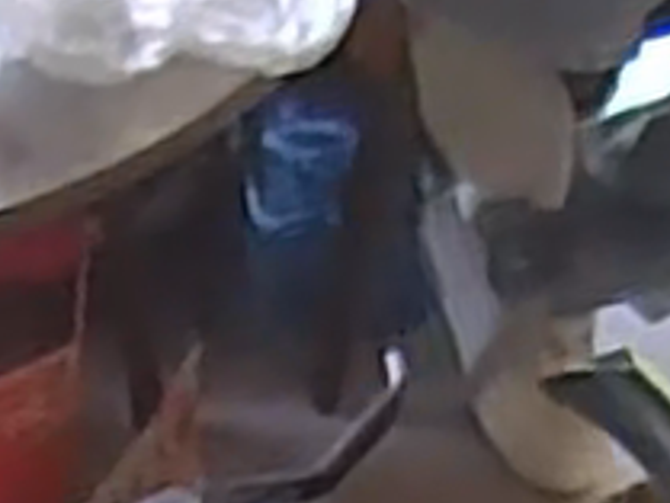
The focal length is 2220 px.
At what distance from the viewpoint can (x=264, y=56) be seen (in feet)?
3.27

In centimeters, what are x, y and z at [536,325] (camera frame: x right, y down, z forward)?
(14.8, 5.4, 167.6)

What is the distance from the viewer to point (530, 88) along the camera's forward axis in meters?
1.43

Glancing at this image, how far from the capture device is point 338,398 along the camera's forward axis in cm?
170.4

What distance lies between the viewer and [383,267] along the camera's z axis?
1.72 m

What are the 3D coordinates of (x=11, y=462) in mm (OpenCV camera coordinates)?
(-212, 140, 1453)

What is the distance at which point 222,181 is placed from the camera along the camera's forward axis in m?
1.73

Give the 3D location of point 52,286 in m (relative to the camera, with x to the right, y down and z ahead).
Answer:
(-0.200, 0.025, 1.569)

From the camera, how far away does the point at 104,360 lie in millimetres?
1594

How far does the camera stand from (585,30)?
140.4cm

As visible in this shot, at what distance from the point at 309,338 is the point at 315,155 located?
0.15 metres

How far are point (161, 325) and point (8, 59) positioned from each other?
70.5 centimetres

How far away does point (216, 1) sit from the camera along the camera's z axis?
3.272ft

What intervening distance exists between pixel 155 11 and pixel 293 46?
0.07 meters

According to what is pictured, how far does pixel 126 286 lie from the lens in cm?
164.3
